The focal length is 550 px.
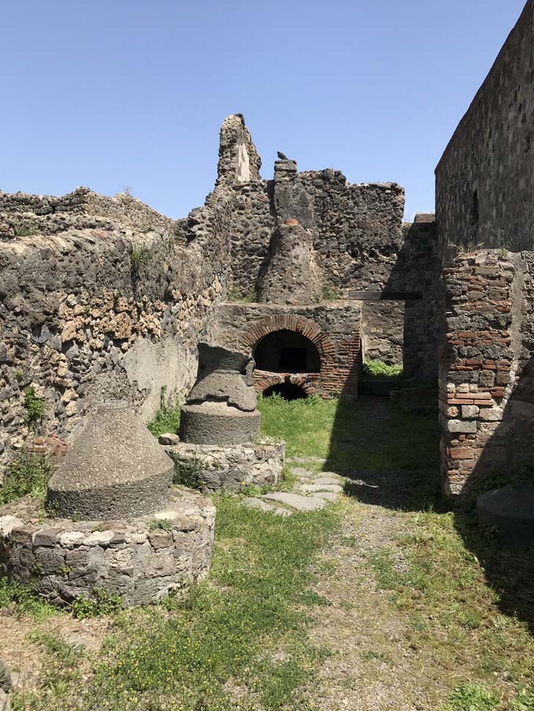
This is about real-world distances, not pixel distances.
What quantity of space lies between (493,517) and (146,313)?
6261 mm

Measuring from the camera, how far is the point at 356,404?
1342cm

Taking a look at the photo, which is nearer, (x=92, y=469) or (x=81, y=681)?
(x=81, y=681)

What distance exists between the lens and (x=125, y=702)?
3.03 metres

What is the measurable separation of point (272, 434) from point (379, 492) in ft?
11.0

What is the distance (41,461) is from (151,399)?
3.73 meters

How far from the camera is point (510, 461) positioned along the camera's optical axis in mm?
6266

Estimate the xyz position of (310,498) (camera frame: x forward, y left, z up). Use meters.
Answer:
(6.93, -0.55, -1.79)

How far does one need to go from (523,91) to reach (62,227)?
296 inches

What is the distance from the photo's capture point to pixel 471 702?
3188mm

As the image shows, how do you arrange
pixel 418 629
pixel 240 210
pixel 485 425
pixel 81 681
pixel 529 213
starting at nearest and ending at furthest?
pixel 81 681 → pixel 418 629 → pixel 485 425 → pixel 529 213 → pixel 240 210

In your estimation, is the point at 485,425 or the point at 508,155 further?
the point at 508,155

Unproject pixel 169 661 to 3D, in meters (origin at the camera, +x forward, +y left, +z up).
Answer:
(3.36, 0.59, -1.84)

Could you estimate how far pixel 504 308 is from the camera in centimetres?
619

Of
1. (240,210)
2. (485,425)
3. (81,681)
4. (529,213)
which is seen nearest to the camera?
(81,681)

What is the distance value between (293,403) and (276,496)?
614cm

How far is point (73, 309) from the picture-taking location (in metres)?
7.02

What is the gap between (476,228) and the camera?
36.1 feet

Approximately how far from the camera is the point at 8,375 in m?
5.79

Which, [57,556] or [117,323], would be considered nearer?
[57,556]

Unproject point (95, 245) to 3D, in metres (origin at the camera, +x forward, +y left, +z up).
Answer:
(7.57, 2.34, 1.50)

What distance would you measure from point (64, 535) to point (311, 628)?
1889mm

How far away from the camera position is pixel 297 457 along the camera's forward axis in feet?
29.6
